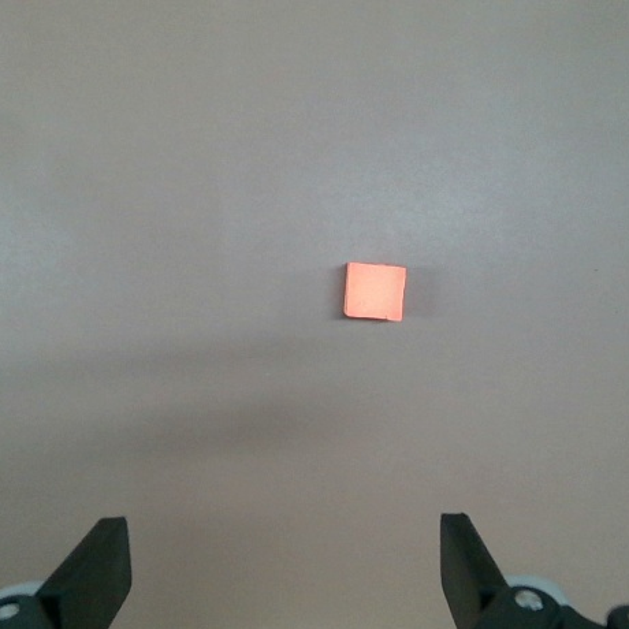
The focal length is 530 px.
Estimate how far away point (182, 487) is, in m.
0.671
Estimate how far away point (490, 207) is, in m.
0.615
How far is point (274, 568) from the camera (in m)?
0.681
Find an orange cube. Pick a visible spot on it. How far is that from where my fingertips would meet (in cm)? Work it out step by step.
Where the fingertips would meet: at (285, 522), depth ≈ 16.4 cm
Orange cube: at (375, 291), depth ≈ 59.1 cm
Forward = object depth − fingertip depth = 59.1 − 16.4 = 42.7 cm
Right of the fingertips ≈ 7.2 cm
Down from the fingertips ≈ -10.3 cm
Straight-line distance = √(forward² + right² + down²) = √(42.7² + 7.2² + (-10.3)²) = 44.5 cm
